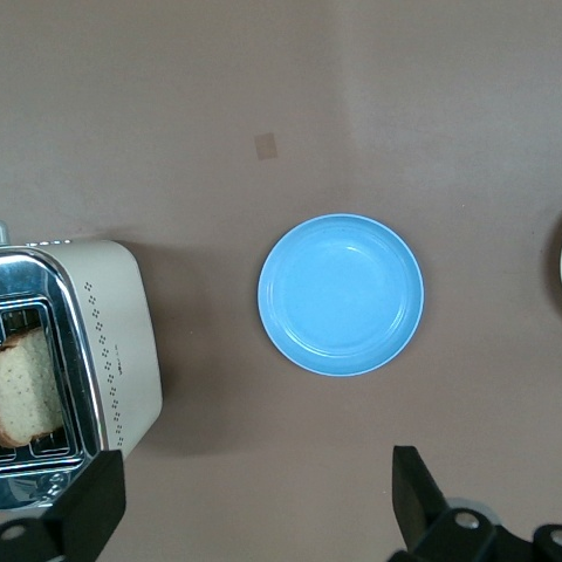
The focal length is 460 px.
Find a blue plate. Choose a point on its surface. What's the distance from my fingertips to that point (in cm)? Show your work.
Where the fingertips would meet: pixel (262, 457), depth ~ 16.4 cm
Blue plate: pixel (340, 286), depth ~ 56.0 cm
Forward = object depth - fingertip depth = 56.0 - 16.4 = 39.6 cm
Right of the fingertips ~ 7.1 cm
Down from the fingertips ~ -6.2 cm
Distance = sqrt(forward**2 + right**2 + down**2) = sqrt(39.6**2 + 7.1**2 + (-6.2)**2) = 40.7 cm
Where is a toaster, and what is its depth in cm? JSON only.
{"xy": [74, 289], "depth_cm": 40.8}
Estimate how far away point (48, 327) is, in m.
0.404
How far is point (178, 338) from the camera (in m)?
0.586
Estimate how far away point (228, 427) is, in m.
0.601
